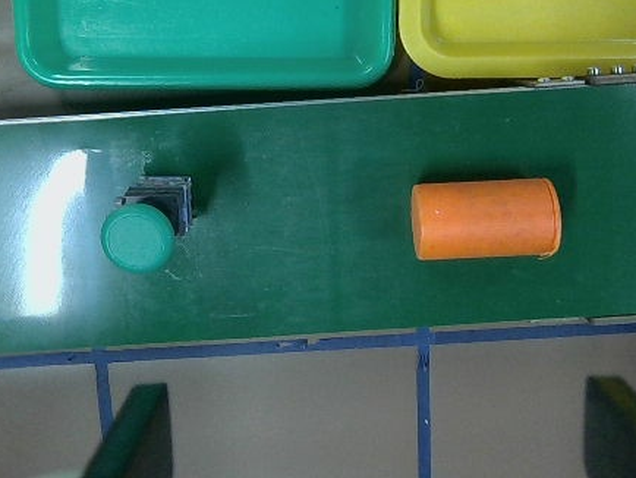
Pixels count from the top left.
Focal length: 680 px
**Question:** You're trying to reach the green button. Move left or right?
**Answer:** Left, judging by the image.

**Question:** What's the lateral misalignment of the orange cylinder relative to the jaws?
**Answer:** Roughly 73 millimeters to the right for the orange cylinder.

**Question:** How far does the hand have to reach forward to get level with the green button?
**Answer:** Around 196 millimeters forward.

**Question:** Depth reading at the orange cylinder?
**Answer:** Somewhere near 400 millimeters.

